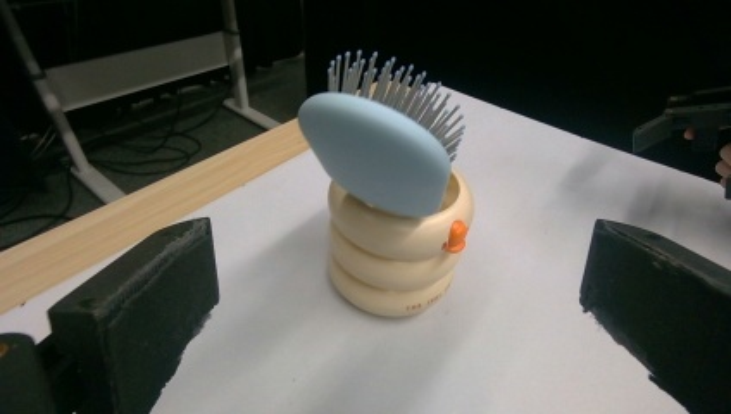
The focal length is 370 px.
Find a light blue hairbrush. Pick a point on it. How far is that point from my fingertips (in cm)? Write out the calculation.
Where the fingertips would meet: at (399, 228), depth ≈ 11.2 cm
Light blue hairbrush: at (381, 130), depth ≈ 13.5 cm
Forward = object depth - fingertip depth = 13.5 - 11.2 = 2.3 cm
Right of the fingertips ≈ -0.4 cm
Down from the fingertips ≈ -3.4 cm
Straight-line distance = √(forward² + right² + down²) = √(2.3² + (-0.4)² + (-3.4)²) = 4.1 cm
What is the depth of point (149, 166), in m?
1.481
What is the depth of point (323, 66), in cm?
163.2
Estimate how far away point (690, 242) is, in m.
0.379
